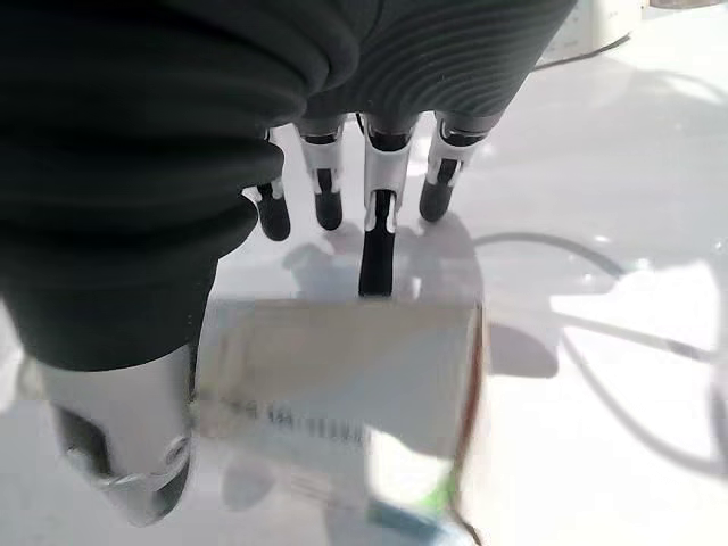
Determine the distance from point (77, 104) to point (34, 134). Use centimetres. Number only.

0.6

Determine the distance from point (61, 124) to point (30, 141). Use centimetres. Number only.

0.4

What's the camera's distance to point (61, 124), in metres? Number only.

0.039

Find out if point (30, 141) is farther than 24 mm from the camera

yep

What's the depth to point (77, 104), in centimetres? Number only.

3.8

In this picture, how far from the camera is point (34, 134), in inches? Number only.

1.5

